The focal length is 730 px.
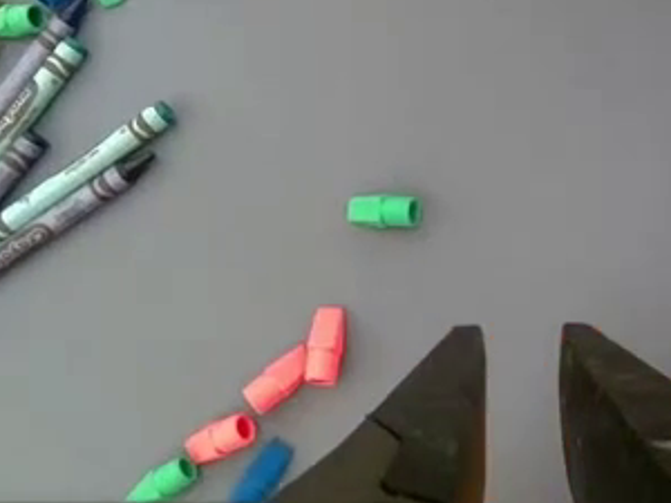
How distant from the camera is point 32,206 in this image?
26.7 cm

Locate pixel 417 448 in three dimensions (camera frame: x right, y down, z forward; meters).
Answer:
(0.008, 0.018, 0.068)

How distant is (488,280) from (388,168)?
0.051m

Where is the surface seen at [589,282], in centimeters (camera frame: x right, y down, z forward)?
(8.2, 1.0, 22.8)

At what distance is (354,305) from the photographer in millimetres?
245

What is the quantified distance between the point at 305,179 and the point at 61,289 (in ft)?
0.306

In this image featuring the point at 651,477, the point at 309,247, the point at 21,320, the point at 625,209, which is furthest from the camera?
the point at 21,320

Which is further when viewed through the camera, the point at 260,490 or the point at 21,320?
the point at 21,320

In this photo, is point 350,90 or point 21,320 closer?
point 350,90

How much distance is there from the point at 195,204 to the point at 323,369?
0.074 m

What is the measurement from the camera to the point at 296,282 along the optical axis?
0.822ft

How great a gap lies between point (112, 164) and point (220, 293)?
0.059 metres

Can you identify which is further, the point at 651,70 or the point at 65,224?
the point at 65,224

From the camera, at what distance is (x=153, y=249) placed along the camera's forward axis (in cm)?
26.4

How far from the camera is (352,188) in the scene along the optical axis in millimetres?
249

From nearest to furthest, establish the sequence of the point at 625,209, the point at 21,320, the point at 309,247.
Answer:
the point at 625,209, the point at 309,247, the point at 21,320

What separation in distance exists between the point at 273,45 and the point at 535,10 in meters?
0.091

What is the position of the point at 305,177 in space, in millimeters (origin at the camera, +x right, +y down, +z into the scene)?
(-9, -25, 253)

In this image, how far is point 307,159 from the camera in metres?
0.253

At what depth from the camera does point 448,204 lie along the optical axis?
0.789 ft

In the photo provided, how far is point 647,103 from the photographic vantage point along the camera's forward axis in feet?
0.745

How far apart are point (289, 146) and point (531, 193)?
84mm

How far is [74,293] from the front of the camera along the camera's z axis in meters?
0.269
